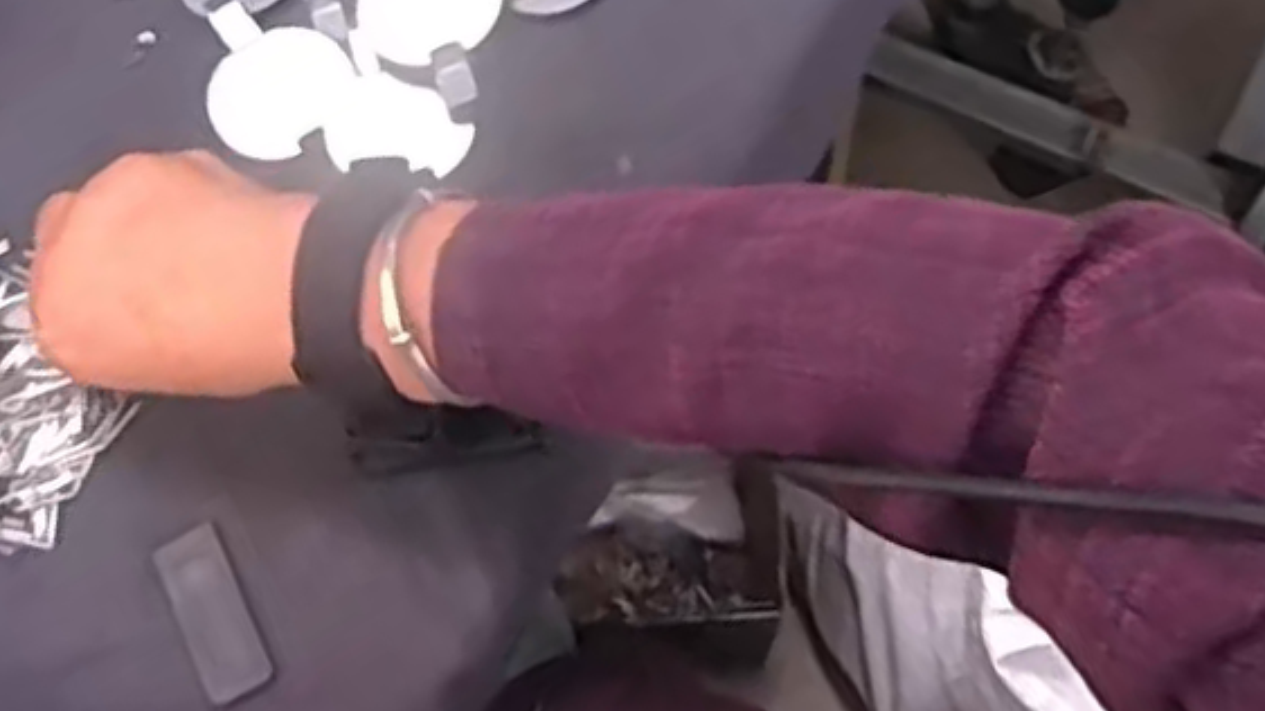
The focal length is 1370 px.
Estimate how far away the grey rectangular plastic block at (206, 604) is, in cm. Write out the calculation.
Edges: (180, 535), (247, 695)
Real size ≈ 5.5 cm
Apparent size = √((247 - 180)² + (695 - 535)²) = 173 px
Depth = focal length · real size / apparent size = 1370 · 5.5 / 173 = 43.6 cm
